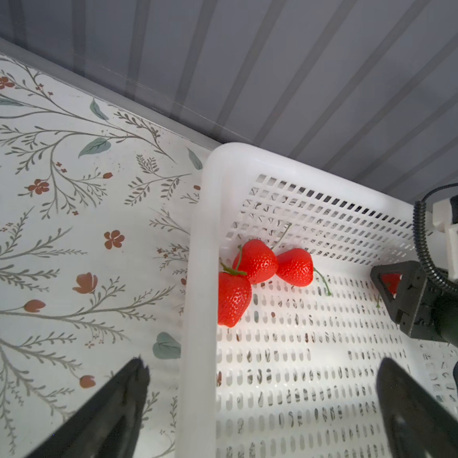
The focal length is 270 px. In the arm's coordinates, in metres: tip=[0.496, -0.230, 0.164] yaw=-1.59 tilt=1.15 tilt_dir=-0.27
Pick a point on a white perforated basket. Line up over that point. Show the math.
White perforated basket: at (205, 213)
Spot straight below the gripper: (215, 383)
Gap right in the image ≈ -0.018 m
Gap up in the image ≈ 0.084 m
Image right, in the arm's axes = (cos(yaw), sin(yaw)) = (cos(-1.59), sin(-1.59)) = (-0.019, -1.000)
Image up, in the arm's axes = (-sin(yaw), cos(yaw)) = (1.000, -0.019)
Move = gap right * image right + gap up * image up = -0.018 * (-0.019, -1.000) + 0.084 * (1.000, -0.019) = (0.084, 0.016) m
Target = tip + move = (0.496, -0.230) + (0.084, 0.016) = (0.580, -0.214) m
Distance to move = sqrt(0.084^2 + 0.016^2) = 0.086 m
Lined up already (within 0.02 m)? 0.086 >= 0.02, so no
